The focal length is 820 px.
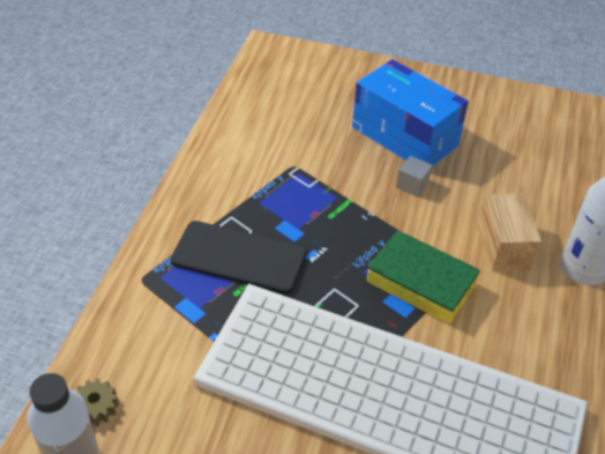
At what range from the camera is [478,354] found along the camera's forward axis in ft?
2.783

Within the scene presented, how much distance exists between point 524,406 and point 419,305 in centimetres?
15.2

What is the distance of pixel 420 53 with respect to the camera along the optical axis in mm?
2655

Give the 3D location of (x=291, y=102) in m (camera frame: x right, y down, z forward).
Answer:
(-0.015, -0.169, 1.119)

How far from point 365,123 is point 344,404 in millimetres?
413

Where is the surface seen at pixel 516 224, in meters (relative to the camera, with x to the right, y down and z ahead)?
(0.234, -0.002, 0.910)

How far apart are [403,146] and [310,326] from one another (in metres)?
0.301

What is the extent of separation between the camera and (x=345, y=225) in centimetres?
96.4

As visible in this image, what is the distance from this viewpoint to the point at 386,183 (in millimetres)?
1016

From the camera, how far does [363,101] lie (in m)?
1.042

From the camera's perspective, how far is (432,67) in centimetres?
118.1

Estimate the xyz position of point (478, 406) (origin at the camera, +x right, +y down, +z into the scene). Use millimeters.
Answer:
(167, 170, 787)

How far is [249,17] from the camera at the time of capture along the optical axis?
9.083 ft

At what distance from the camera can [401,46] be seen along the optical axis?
2.678 m

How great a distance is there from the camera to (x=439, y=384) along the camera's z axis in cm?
80.2

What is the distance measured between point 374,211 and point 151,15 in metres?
2.001
